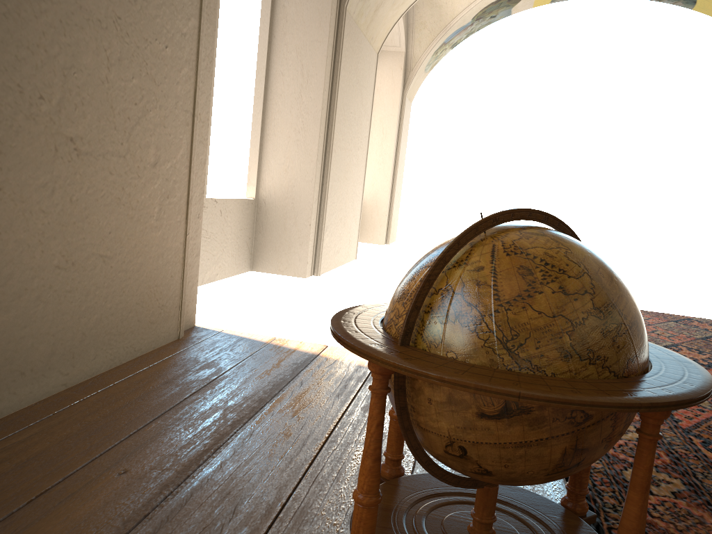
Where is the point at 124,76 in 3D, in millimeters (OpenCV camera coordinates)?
(-1539, -1344, 4092)

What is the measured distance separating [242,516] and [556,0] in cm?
1819

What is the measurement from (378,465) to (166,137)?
3.61 m

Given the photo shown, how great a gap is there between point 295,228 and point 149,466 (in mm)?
6772

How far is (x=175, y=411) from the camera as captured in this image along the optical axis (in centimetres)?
375

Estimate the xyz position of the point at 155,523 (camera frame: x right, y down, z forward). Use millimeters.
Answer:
(-827, 1006, 2543)

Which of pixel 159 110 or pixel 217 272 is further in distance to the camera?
pixel 217 272

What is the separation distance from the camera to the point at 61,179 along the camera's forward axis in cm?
362

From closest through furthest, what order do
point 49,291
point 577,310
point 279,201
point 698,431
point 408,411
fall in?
point 577,310
point 408,411
point 49,291
point 698,431
point 279,201

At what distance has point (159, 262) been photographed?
4.88 meters

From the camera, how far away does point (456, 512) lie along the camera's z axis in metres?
2.41

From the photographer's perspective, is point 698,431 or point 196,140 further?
point 196,140

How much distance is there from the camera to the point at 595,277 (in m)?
1.88

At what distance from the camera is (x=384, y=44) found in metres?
16.5

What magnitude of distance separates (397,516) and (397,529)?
0.09 m

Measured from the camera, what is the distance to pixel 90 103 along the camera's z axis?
3.78m

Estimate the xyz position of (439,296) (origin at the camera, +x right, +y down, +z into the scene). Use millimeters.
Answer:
(259, 53, 1905)

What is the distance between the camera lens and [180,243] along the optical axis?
5.18 m

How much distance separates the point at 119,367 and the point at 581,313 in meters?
3.60

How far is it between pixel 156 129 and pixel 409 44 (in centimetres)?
1339

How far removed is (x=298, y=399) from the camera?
13.7 ft

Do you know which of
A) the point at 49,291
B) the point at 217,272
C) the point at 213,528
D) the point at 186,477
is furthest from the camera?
the point at 217,272

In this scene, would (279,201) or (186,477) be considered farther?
(279,201)
